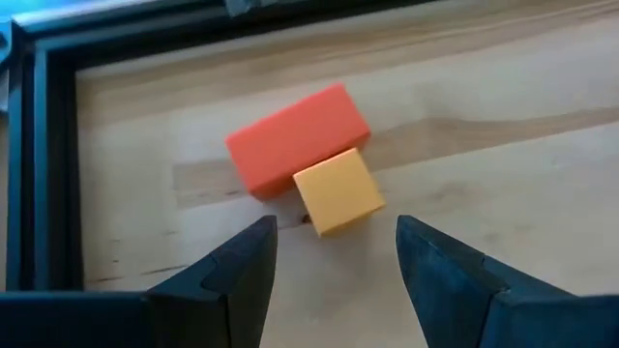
what sideways move puts the gripper in line with the black frame rail, in millimetres? 146 millimetres left
Relative to the TCP, is the red bar off to the right? no
How far is the small orange cube from the end of the gripper fingers, in millimetres? approximately 29 millimetres
